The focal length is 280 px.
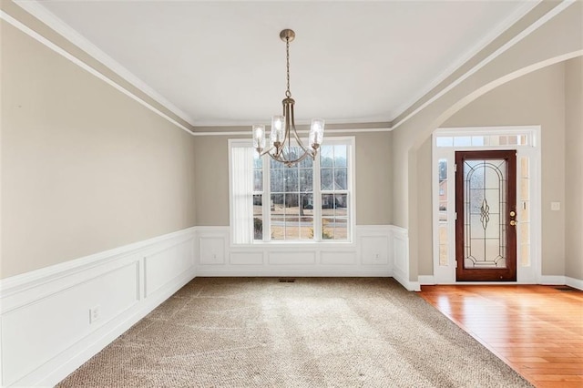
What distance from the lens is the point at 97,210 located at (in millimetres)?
2518

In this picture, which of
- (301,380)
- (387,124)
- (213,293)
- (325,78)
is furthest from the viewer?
(387,124)

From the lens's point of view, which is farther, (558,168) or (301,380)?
(558,168)

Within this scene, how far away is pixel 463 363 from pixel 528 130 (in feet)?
12.6

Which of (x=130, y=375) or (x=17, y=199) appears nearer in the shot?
(x=17, y=199)

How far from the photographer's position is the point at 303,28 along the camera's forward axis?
2168mm

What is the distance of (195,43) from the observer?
2.37 meters

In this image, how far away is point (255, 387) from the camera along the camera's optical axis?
2047 millimetres

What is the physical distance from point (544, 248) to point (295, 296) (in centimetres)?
389

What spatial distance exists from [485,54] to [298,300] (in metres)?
3.32

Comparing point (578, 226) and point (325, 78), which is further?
point (578, 226)

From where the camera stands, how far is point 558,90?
4270 millimetres

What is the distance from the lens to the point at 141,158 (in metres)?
3.25

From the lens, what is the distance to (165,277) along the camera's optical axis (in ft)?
12.5

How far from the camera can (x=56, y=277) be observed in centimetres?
208

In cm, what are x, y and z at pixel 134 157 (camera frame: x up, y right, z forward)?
(41, -173, 311)

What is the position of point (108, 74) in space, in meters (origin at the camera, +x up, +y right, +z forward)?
(1.15, -1.75, 2.71)

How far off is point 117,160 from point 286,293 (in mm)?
2690

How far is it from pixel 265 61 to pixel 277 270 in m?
3.39

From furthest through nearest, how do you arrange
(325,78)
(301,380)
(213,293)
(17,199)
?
(213,293)
(325,78)
(301,380)
(17,199)

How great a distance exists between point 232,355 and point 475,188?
4.19 m

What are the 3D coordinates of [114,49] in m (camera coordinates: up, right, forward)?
(1.28, -1.57, 2.50)

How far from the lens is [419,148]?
171 inches
